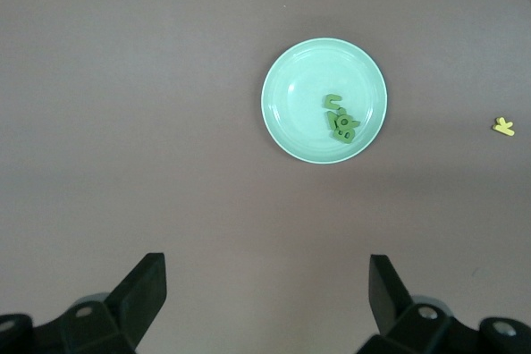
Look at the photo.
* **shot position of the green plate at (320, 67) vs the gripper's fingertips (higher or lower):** higher
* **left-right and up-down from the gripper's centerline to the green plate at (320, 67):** right: 2.4 inches, up: 5.9 inches
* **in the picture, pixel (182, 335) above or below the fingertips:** below
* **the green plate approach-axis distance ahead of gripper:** 16.3 inches
